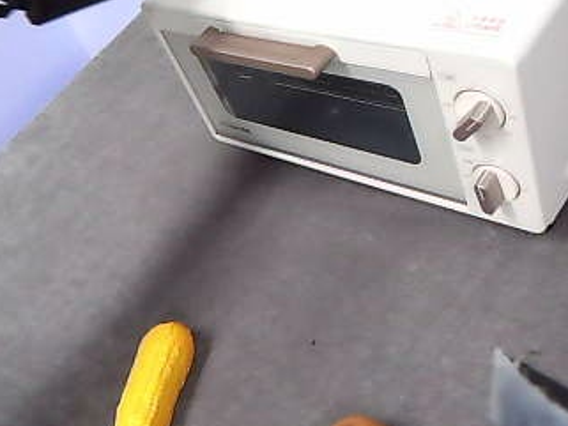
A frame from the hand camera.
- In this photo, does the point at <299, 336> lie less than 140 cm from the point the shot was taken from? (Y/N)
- Y
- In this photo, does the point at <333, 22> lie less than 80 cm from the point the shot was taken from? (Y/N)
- Y
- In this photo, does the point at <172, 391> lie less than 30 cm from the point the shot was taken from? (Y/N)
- N
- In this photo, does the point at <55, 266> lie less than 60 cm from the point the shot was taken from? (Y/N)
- N
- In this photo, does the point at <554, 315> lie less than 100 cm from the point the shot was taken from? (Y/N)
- Y
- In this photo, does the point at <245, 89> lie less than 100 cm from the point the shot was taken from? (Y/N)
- Y
